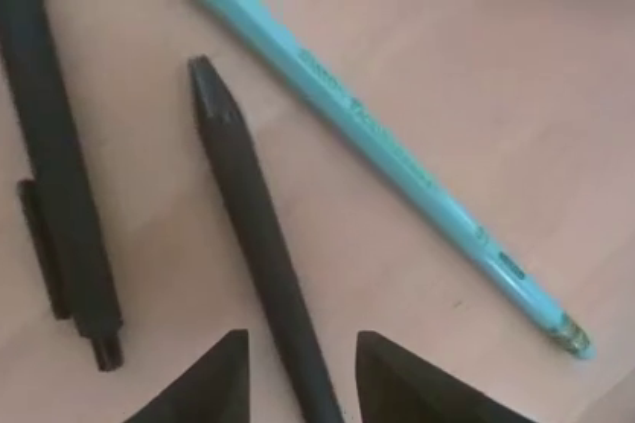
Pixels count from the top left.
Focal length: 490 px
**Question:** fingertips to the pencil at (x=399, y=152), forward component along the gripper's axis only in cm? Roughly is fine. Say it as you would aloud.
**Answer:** two centimetres

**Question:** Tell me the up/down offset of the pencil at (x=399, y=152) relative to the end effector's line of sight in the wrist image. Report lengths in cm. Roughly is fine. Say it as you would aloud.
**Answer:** four centimetres up

